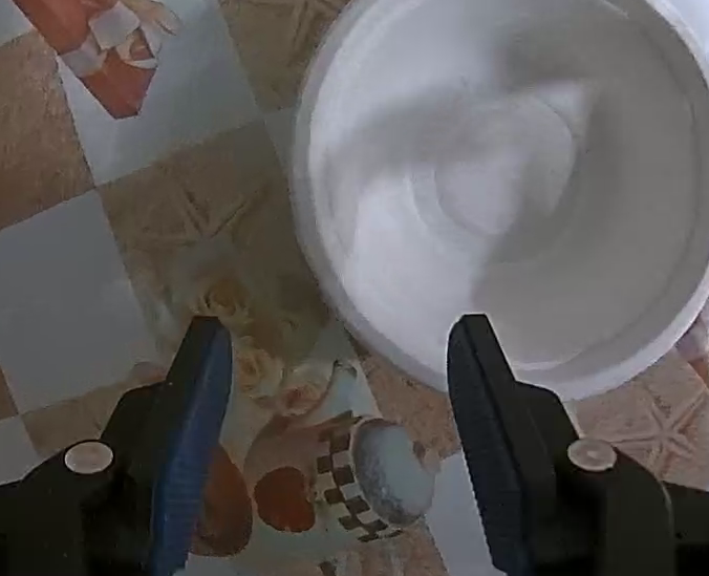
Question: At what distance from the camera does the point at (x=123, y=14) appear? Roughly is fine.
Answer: 20 centimeters.

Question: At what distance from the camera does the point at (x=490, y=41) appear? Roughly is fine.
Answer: 18 centimeters.

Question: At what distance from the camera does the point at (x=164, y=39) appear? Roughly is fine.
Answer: 20 centimeters.

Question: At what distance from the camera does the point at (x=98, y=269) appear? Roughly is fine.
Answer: 21 centimeters.

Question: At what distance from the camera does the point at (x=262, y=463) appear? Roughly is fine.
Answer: 22 centimeters.

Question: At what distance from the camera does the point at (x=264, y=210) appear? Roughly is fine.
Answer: 21 centimeters.

